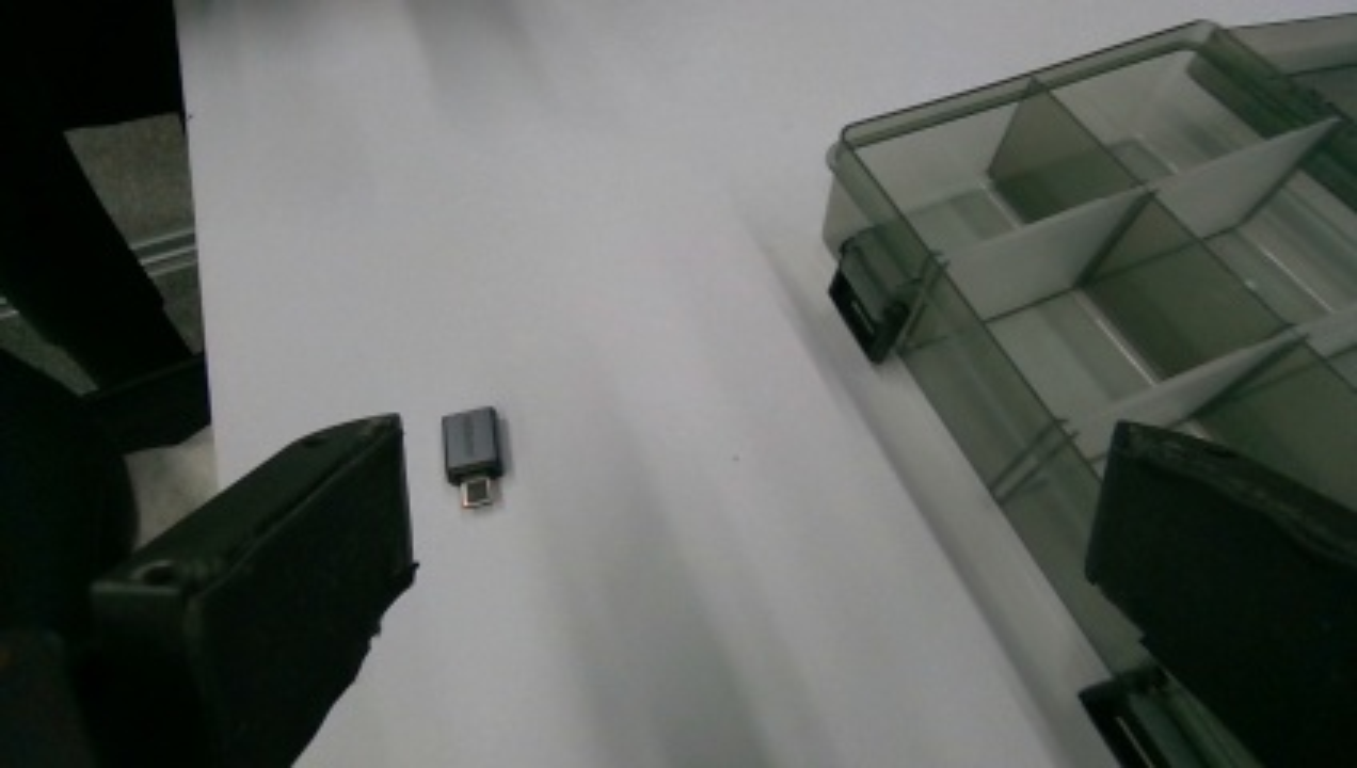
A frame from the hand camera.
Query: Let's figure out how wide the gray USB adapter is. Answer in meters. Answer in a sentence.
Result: The real width of the gray USB adapter is roughly 0.014 metres.
